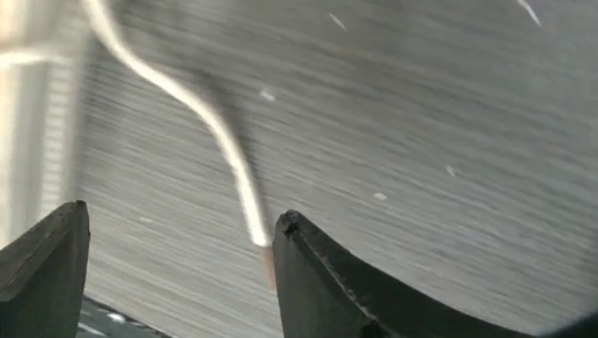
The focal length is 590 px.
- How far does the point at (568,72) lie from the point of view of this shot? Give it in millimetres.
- 167 millimetres
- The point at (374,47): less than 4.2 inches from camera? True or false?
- false
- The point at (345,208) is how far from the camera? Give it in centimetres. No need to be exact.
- 20 centimetres
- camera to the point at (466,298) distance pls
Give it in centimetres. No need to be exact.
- 21 centimetres
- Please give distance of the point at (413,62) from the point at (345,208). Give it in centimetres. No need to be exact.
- 6 centimetres
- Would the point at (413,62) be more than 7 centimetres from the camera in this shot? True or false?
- true
